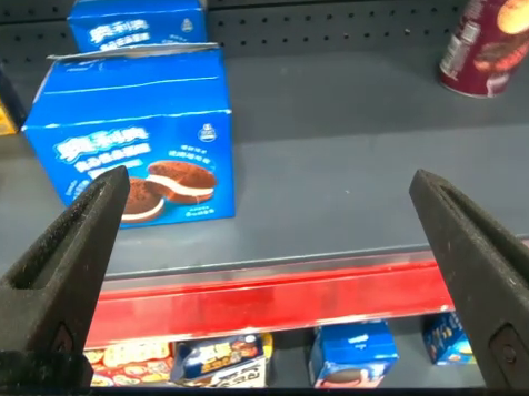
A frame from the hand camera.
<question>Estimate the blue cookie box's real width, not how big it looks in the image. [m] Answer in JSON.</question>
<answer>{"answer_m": 0.104}</answer>
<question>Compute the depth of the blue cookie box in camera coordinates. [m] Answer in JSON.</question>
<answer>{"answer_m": 0.190}</answer>
